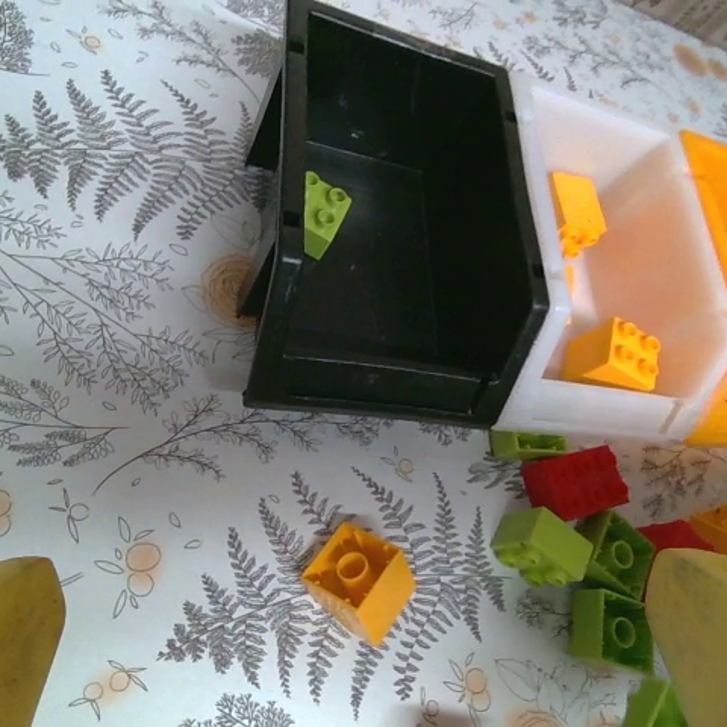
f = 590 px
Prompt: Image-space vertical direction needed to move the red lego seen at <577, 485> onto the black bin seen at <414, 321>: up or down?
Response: up

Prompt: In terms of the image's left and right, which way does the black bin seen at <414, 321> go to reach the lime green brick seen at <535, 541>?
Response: right

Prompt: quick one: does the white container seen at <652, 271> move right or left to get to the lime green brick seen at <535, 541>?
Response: left

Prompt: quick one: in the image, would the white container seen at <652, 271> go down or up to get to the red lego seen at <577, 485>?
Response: down

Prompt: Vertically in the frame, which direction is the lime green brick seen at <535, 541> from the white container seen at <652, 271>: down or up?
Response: down

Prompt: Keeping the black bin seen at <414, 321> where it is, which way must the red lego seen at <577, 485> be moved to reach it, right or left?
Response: left

